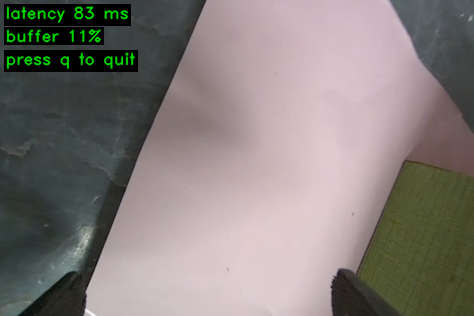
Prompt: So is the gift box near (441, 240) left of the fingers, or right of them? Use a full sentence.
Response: The lateral correction needed for the gift box near (441, 240) is to the right.

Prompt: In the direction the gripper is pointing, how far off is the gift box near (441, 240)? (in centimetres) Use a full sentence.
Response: The remaining forward travel before the fingers are even with the gift box near (441, 240) is 6.7cm.

